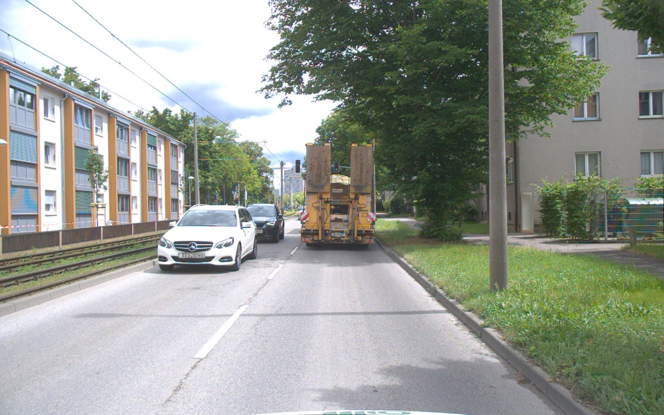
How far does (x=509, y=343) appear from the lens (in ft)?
19.1

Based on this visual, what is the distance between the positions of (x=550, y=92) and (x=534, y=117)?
41.4 inches

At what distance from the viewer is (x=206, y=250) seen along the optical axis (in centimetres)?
1265

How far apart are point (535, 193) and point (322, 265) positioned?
14341 mm

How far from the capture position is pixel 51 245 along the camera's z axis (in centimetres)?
2166

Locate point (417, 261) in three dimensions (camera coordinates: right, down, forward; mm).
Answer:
(1895, 1298, 13227)

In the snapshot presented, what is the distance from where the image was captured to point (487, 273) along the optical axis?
10092mm

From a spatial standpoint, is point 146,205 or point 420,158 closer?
point 420,158

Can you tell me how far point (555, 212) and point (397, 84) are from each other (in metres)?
8.28

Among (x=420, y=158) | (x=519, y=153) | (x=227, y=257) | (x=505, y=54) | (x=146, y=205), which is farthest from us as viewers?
(x=146, y=205)

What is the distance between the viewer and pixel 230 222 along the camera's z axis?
1487 cm

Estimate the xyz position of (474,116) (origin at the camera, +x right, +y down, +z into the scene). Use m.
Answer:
(4.19, -2.55, 17.02)

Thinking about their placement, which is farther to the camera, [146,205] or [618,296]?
[146,205]

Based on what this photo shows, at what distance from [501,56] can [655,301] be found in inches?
150

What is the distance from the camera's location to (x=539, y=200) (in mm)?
22787

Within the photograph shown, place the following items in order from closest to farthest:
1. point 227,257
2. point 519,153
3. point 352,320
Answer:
1. point 352,320
2. point 227,257
3. point 519,153

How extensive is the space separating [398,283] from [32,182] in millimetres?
25599

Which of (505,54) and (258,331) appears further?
(505,54)

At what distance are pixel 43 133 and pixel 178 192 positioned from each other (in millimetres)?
20521

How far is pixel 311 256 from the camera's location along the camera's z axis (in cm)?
1720

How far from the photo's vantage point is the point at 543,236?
22512 mm

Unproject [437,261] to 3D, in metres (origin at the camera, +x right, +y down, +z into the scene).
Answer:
(2.20, 1.20, 12.26)

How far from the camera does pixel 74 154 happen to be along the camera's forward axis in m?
34.6
